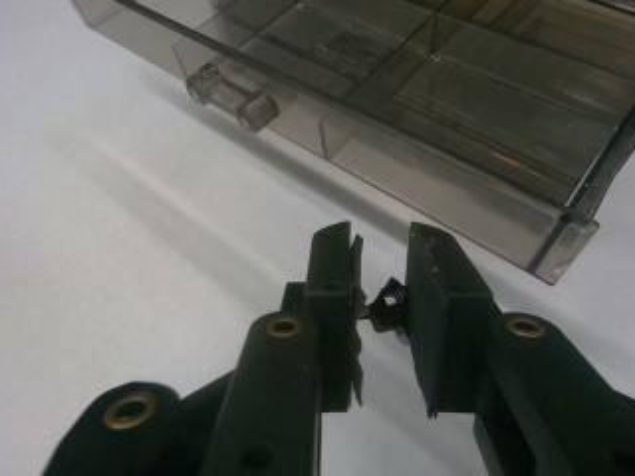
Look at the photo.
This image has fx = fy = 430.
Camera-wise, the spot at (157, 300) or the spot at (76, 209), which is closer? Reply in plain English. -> Closer: the spot at (157, 300)
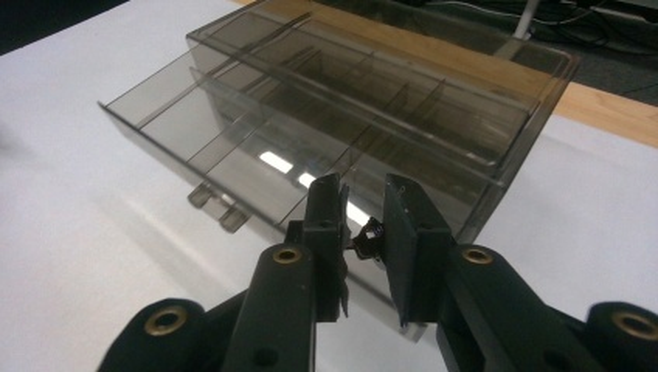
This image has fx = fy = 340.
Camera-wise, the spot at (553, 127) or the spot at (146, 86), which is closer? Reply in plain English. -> Closer: the spot at (146, 86)
